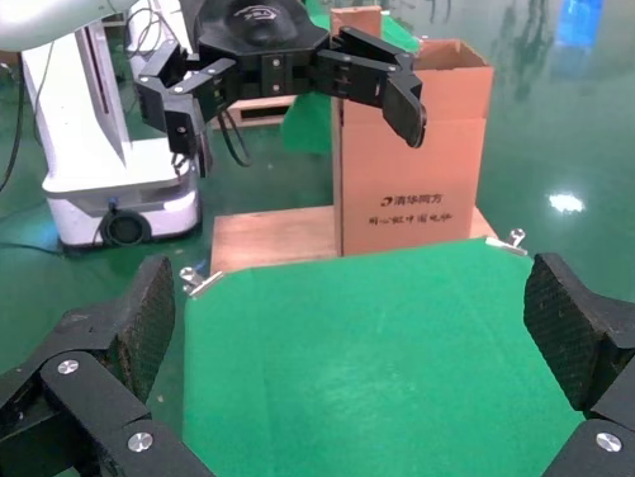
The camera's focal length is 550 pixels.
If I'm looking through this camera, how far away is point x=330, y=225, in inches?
approximately 91.8 inches

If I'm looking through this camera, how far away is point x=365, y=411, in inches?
approximately 28.1 inches

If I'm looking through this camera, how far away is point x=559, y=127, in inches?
approximately 123.6 inches

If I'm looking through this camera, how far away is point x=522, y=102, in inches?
approximately 136.5 inches

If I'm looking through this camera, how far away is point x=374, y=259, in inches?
approximately 39.2 inches

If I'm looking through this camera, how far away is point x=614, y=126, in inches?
approximately 122.8 inches

